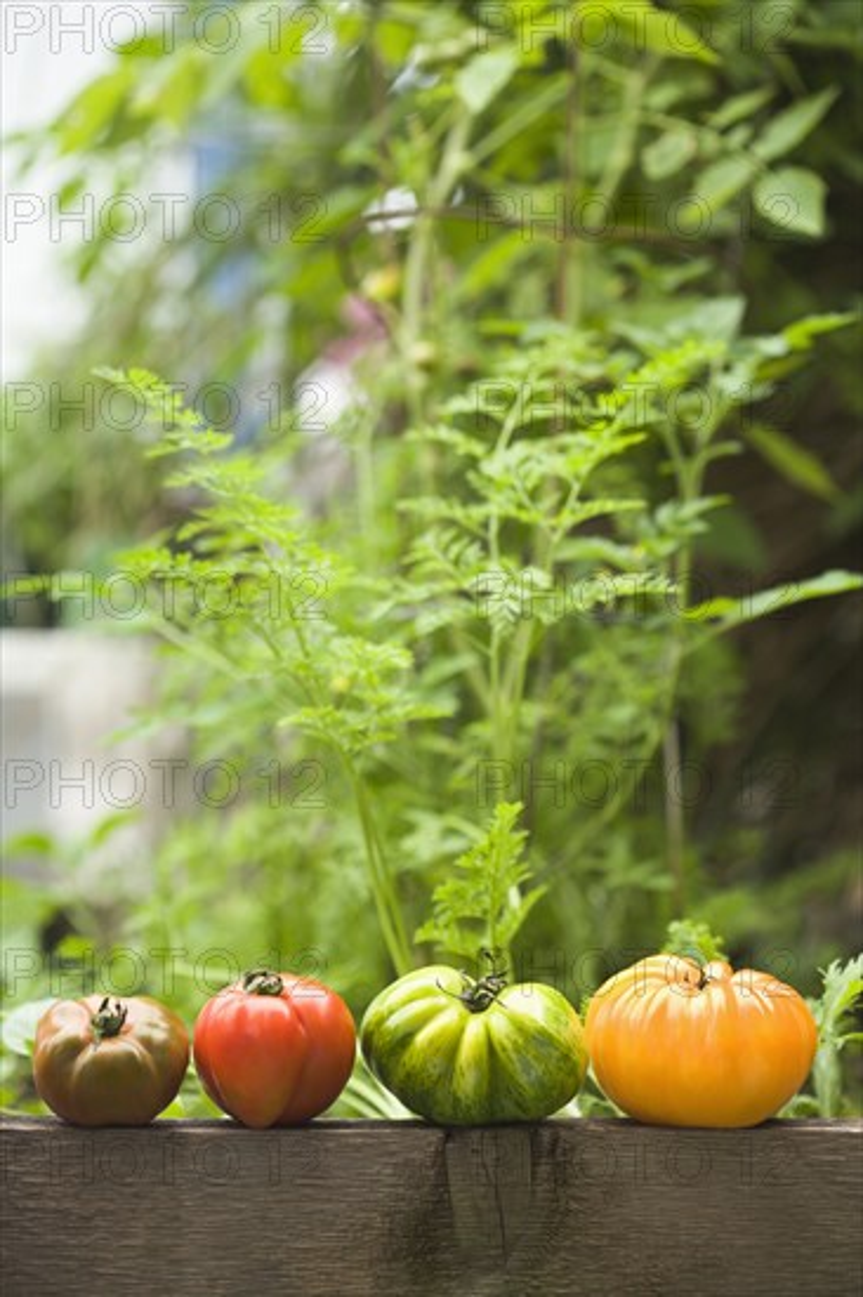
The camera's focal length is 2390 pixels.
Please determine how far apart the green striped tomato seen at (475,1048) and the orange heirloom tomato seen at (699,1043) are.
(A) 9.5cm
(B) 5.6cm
A

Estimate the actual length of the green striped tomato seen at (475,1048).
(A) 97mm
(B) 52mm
A

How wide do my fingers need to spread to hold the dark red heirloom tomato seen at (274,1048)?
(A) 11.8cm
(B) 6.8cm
B

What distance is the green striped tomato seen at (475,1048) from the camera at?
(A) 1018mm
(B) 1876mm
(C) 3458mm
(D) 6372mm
A

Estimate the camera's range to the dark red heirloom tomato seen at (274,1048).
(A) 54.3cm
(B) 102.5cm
B

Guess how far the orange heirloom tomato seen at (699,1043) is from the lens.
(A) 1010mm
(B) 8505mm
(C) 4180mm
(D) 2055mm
A

